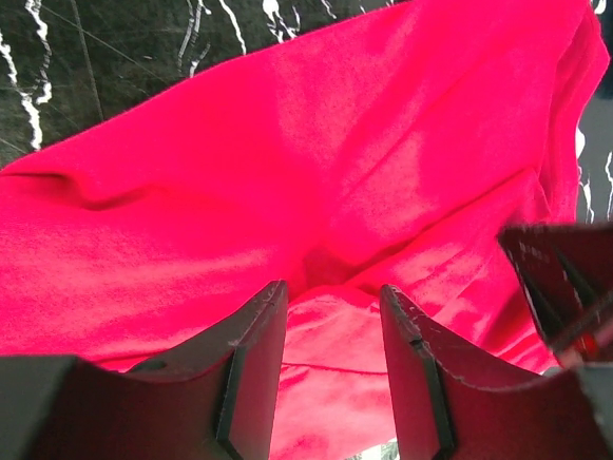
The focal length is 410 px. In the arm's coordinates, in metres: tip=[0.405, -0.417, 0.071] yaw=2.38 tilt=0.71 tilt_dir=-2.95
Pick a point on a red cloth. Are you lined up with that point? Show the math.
Red cloth: pixel (345, 159)
Going straight down, the gripper lands at: (288, 255)
Error right in the picture: about 0.028 m
Error up in the picture: about 0.042 m
Picture right, in the arm's axes = (cos(yaw), sin(yaw)) = (cos(2.38), sin(2.38)) = (-0.724, 0.690)
Picture up, in the arm's axes = (-sin(yaw), cos(yaw)) = (-0.690, -0.724)
Move = error right * picture right + error up * picture up = 0.028 * (-0.724, 0.690) + 0.042 * (-0.690, -0.724) = (-0.049, -0.011) m
New position = tip + move = (0.405, -0.417) + (-0.049, -0.011) = (0.356, -0.428) m
Length of the move = sqrt((-0.049)^2 + (-0.011)^2) = 0.050 m
Lined up (within 0.02 m)? 0.050 >= 0.02, so no
